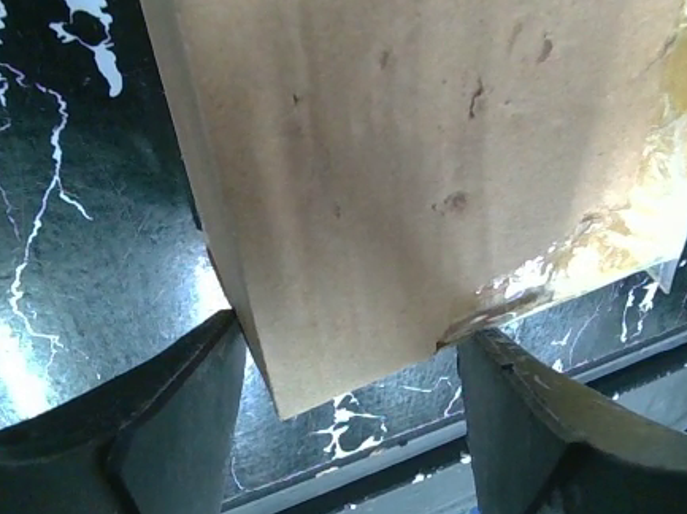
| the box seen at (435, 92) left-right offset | Right: 13 millimeters. |
